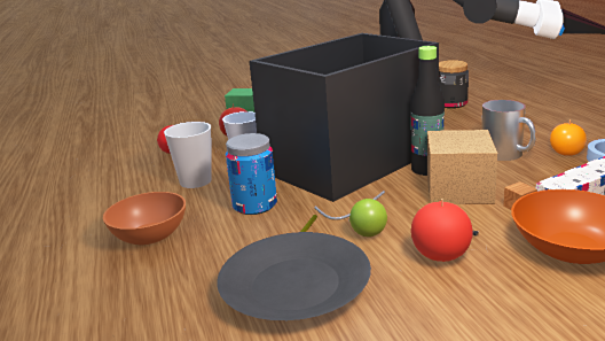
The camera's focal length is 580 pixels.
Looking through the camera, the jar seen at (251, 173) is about 93.4 centimeters away.
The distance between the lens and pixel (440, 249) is 76.0 centimeters.
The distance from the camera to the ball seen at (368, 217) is 84.1 centimeters.
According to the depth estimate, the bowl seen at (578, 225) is 83.5 centimeters from the camera.
